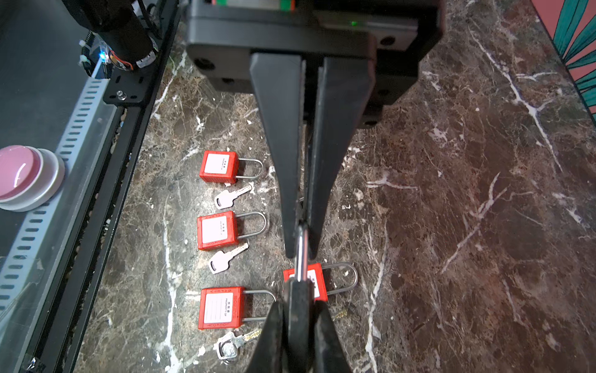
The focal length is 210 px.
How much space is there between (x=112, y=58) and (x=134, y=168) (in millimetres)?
196

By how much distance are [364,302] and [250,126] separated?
0.282 m

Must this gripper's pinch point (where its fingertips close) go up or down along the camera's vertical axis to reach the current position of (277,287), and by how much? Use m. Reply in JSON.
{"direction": "down", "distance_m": 0.059}

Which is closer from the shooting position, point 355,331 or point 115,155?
point 355,331

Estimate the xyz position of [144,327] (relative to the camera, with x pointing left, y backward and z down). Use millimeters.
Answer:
(177, -246, 148)

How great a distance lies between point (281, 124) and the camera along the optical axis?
83mm

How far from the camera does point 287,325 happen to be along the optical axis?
0.077 metres

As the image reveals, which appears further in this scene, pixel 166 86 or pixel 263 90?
pixel 166 86

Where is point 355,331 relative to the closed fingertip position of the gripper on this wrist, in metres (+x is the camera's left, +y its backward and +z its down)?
(-0.070, -0.147, 0.100)

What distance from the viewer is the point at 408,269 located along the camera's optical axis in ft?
0.859

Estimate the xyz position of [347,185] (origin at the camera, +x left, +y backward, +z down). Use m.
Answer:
(-0.074, -0.300, -0.008)

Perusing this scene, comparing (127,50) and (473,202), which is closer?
(473,202)

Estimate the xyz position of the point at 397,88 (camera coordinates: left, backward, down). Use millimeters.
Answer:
(-52, -108, -49)

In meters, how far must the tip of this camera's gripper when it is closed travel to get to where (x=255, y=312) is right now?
0.183

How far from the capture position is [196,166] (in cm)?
31.4

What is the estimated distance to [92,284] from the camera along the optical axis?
0.261m

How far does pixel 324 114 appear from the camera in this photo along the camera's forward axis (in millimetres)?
82

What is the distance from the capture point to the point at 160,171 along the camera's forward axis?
1.023 ft

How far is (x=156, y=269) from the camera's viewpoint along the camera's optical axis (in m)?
0.267

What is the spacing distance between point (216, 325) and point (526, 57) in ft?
2.055

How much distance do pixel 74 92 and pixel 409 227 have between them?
0.571 metres

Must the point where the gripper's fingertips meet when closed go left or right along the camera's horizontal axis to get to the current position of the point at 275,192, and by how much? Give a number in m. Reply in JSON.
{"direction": "left", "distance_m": 0.028}

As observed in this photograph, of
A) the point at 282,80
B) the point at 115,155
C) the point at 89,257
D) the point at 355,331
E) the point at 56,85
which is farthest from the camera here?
the point at 56,85

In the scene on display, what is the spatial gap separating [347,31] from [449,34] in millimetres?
471

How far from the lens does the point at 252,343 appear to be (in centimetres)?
23.9

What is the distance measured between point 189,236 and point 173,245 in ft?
0.074

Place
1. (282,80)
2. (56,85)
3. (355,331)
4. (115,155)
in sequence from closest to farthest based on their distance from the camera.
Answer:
1. (282,80)
2. (355,331)
3. (115,155)
4. (56,85)
